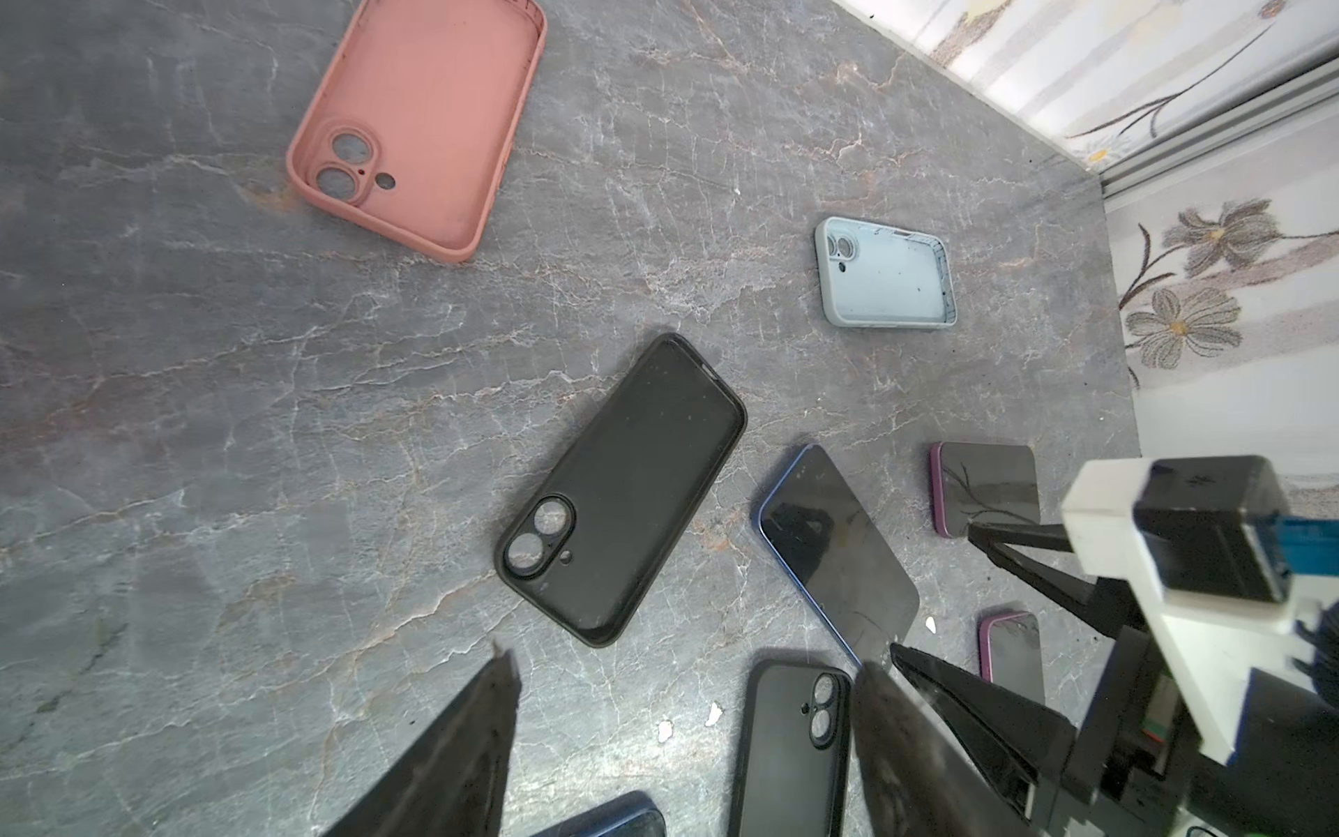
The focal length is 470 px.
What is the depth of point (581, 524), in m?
0.235
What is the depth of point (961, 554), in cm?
37.6
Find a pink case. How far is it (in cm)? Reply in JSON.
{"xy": [425, 85], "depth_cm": 22.7}
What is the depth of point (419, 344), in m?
0.213
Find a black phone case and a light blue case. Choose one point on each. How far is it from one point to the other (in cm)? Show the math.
Black phone case: pixel (788, 797), depth ≈ 26.8 cm
Light blue case: pixel (886, 280), depth ≈ 37.2 cm
Offset across the image ≈ 32.1 cm
Depth offset = 37.2 - 26.8 = 10.4 cm
Distance = √(offset across the image² + depth offset²) = √(32.1² + 10.4²) = 33.7 cm
